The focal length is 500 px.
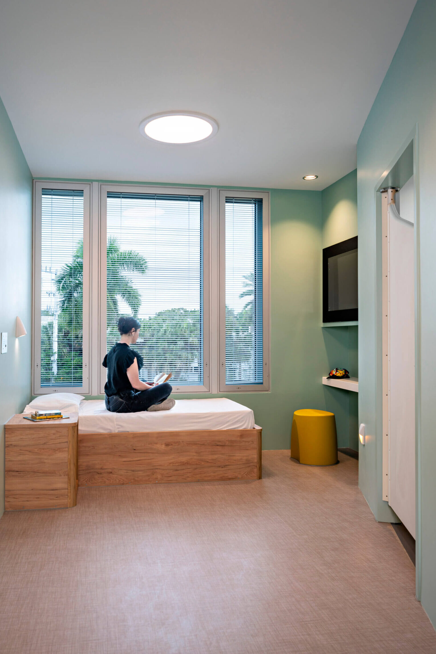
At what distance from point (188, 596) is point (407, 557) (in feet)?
3.97

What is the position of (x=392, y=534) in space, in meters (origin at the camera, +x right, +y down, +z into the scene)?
(1.04, 1.23, 2.97)

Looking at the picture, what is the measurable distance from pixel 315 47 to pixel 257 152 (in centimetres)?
151

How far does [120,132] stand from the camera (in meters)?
3.77

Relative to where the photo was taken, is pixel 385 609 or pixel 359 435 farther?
pixel 359 435

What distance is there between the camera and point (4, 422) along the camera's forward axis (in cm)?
342

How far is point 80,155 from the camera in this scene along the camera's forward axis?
4265 millimetres

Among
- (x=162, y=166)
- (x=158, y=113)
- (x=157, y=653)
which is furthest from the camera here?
(x=162, y=166)

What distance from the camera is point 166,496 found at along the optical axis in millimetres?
3700

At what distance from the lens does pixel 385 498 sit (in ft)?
10.3

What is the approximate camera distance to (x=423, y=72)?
7.32 feet

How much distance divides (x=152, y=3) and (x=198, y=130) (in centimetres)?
140

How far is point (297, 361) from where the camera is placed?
5.27 metres

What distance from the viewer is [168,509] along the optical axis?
11.2 feet

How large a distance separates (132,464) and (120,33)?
2.95m

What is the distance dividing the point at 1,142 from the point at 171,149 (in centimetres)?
134

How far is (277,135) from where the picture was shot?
12.6 feet

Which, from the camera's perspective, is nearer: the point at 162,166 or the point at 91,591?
the point at 91,591

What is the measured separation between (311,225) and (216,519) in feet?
10.8

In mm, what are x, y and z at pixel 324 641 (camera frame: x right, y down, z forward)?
(413, 1222, 1947)

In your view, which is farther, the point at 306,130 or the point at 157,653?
the point at 306,130

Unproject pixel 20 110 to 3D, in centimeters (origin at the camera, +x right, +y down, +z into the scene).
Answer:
(-135, -148, 339)

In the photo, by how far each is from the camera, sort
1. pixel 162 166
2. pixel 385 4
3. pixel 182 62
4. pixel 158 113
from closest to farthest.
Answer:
pixel 385 4, pixel 182 62, pixel 158 113, pixel 162 166
